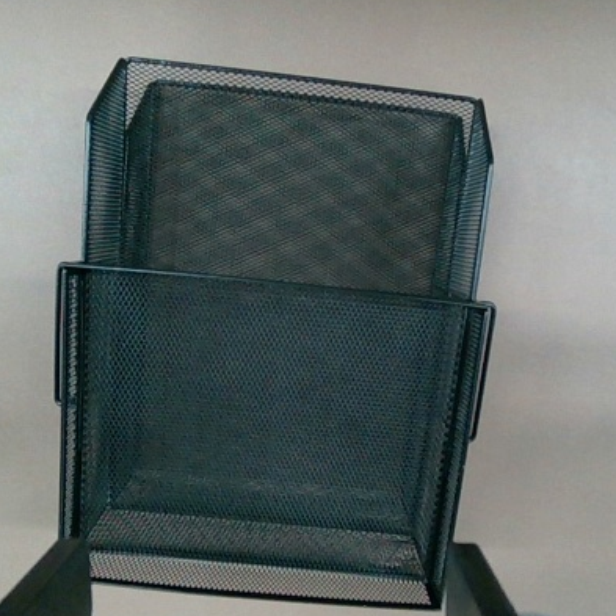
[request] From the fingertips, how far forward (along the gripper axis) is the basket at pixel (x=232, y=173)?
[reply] 0.34m
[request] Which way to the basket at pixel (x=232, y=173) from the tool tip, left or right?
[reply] left
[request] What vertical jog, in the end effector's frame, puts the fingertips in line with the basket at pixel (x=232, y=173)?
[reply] up: 0.15m
